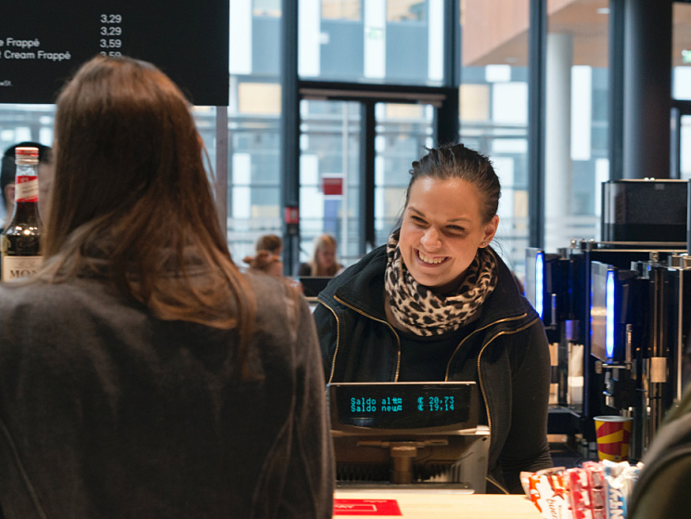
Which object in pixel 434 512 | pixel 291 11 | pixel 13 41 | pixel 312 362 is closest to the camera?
pixel 312 362

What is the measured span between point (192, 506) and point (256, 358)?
17 centimetres

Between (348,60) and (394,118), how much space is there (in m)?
0.66

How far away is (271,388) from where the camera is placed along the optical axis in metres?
1.01

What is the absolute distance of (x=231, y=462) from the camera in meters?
1.01

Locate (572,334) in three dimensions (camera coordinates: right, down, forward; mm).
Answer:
(834, 276, 3425)

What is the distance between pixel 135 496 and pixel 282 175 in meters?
7.37

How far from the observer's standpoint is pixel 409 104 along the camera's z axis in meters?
8.50

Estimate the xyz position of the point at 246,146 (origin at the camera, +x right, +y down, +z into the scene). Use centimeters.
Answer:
(-87, -99, 828)

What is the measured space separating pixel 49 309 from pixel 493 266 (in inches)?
49.1

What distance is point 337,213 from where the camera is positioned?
8.37 m

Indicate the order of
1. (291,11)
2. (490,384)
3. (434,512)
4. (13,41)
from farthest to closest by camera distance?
(291,11) > (13,41) > (490,384) > (434,512)

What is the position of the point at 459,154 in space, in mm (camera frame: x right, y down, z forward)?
(257, -236, 2111)

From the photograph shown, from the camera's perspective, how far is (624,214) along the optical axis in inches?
148

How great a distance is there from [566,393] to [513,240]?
5.64 m

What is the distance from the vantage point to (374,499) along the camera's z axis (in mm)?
1399

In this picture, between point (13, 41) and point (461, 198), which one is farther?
point (13, 41)

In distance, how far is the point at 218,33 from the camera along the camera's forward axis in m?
2.54

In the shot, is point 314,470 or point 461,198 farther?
point 461,198

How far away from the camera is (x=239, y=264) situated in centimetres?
113

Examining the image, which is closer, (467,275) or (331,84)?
(467,275)

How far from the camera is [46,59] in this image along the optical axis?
2.54m

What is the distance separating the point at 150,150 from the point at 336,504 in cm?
61
